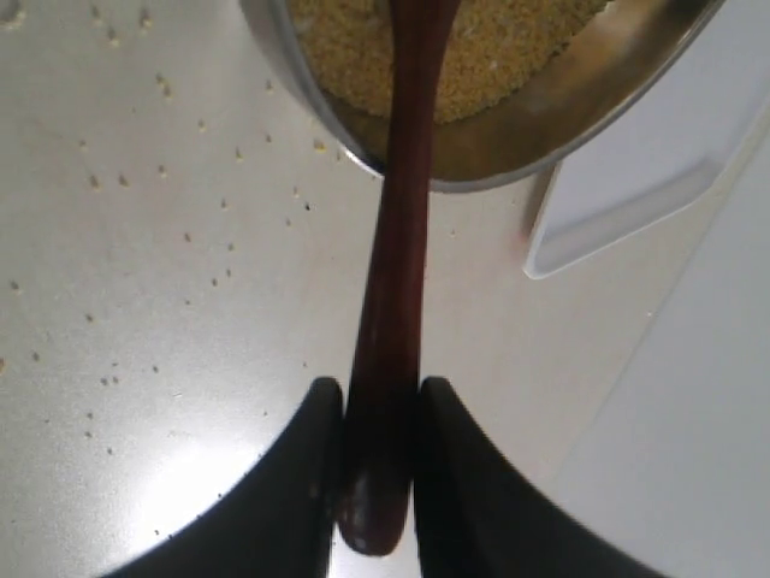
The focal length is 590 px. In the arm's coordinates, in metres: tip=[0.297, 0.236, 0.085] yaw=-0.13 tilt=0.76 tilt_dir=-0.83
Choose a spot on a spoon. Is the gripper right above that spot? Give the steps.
Spoon: at (378, 454)
Where the gripper would land: (186, 173)
Error right in the image ≈ -0.008 m (measured parallel to the ground, though from here the point appears right of the landing spot)
Error up in the image ≈ 0.012 m (measured parallel to the ground, though from here the point appears below the landing spot)
Image right, in the arm's axes = (cos(yaw), sin(yaw)) = (cos(-0.13), sin(-0.13)) = (0.992, -0.130)
Image up, in the arm's axes = (-sin(yaw), cos(yaw)) = (0.130, 0.992)
Move = error right × image right + error up × image up = -0.008 × (0.992, -0.130) + 0.012 × (0.130, 0.992) = (-0.006, 0.013) m
New position = tip + move = (0.297, 0.236) + (-0.006, 0.013) = (0.291, 0.249) m
Distance to move = √((-0.006)² + 0.013²) = 0.014 m
Lined up (within 0.02 m)? 0.014 < 0.02, so yes
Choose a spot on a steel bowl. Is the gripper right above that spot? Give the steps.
Steel bowl: at (629, 45)
Where the gripper would land: (186, 173)
Error right in the image ≈ 0.107 m
Error up in the image ≈ 0.035 m
Image right, in the arm's axes = (cos(yaw), sin(yaw)) = (cos(-0.13), sin(-0.13)) = (0.992, -0.130)
Image up, in the arm's axes = (-sin(yaw), cos(yaw)) = (0.130, 0.992)
Move = error right × image right + error up × image up = 0.107 × (0.992, -0.130) + 0.035 × (0.130, 0.992) = (0.111, 0.021) m
New position = tip + move = (0.297, 0.236) + (0.111, 0.021) = (0.408, 0.257) m
Distance to move = √(0.111² + 0.021²) = 0.113 m
Lined up (within 0.02 m)? 0.113 ≥ 0.02, so no
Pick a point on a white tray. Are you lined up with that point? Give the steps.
White tray: at (647, 167)
Where the gripper would land: (186, 173)
Error right in the image ≈ 0.268 m
Error up in the image ≈ -0.110 m
Image right, in the arm's axes = (cos(yaw), sin(yaw)) = (cos(-0.13), sin(-0.13)) = (0.992, -0.130)
Image up, in the arm's axes = (-sin(yaw), cos(yaw)) = (0.130, 0.992)
Move = error right × image right + error up × image up = 0.268 × (0.992, -0.130) + (-0.110) × (0.130, 0.992) = (0.252, -0.144) m
New position = tip + move = (0.297, 0.236) + (0.252, -0.144) = (0.549, 0.092) m
Distance to move = √(0.252² + (-0.144)²) = 0.290 m
Lined up (within 0.02 m)? 0.290 ≥ 0.02, so no
